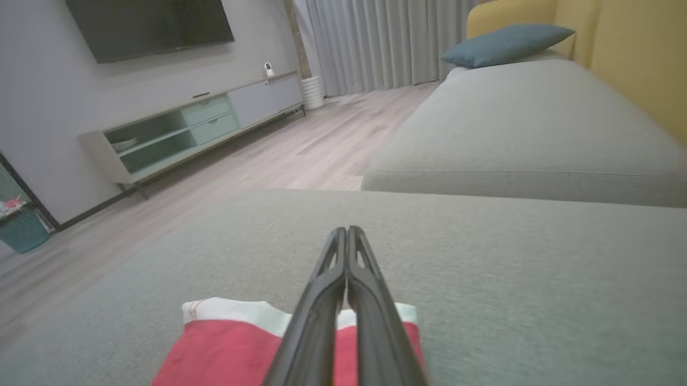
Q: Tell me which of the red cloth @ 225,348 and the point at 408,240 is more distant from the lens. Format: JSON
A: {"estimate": "point at 408,240"}
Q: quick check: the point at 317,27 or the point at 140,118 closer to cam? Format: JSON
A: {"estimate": "point at 140,118"}
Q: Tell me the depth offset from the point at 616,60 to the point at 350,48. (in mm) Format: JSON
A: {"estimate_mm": 2761}
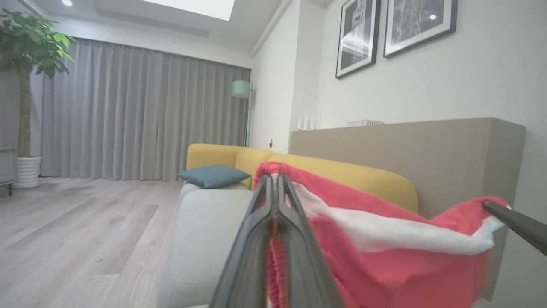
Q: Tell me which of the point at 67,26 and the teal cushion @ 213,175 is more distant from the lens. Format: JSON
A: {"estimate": "point at 67,26"}
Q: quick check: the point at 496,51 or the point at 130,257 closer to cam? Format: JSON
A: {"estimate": "point at 496,51"}
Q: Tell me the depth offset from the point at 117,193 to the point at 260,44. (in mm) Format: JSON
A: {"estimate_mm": 754}
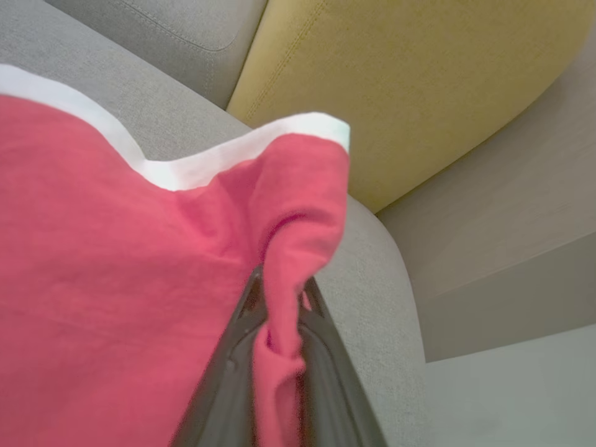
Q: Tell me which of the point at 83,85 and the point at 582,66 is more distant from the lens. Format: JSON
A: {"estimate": "point at 582,66"}
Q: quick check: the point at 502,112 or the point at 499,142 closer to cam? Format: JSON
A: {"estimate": "point at 502,112"}
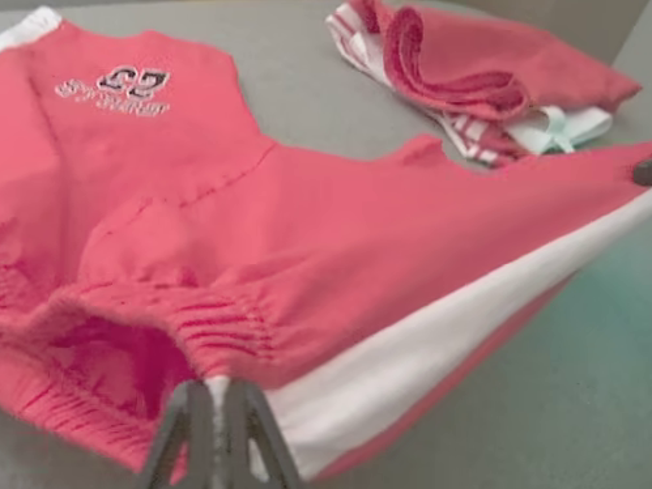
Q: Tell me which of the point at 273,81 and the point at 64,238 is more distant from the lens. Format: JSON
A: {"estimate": "point at 273,81"}
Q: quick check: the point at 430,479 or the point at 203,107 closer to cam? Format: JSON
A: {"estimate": "point at 430,479"}
